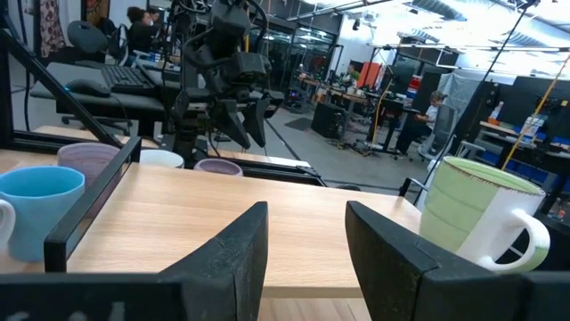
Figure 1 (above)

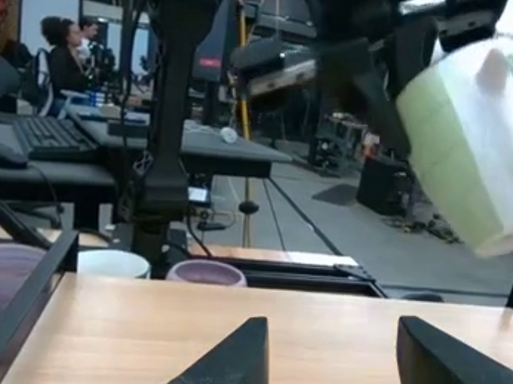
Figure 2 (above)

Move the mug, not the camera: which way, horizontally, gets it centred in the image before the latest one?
Left
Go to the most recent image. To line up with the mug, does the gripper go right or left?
Right
